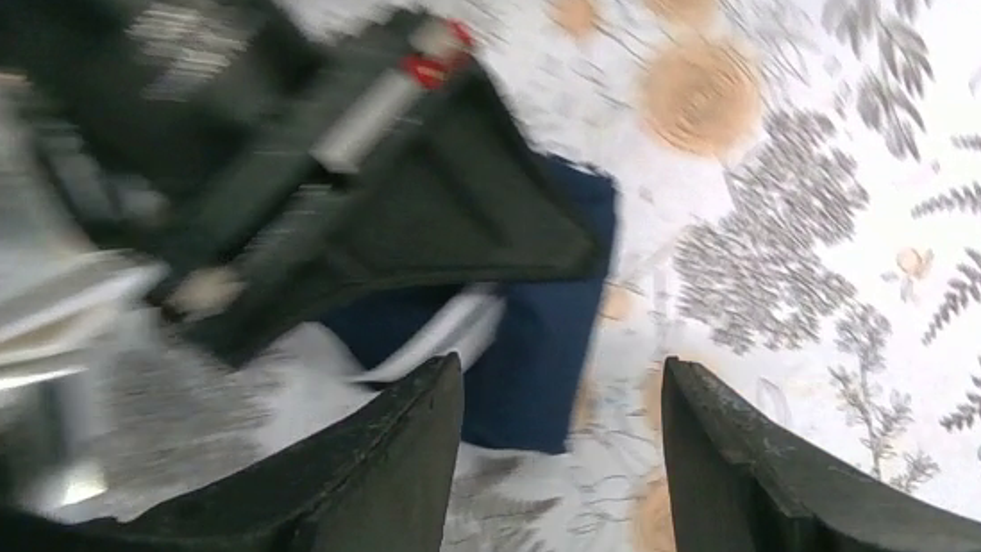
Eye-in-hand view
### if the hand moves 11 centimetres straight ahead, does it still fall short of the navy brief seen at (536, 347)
No.

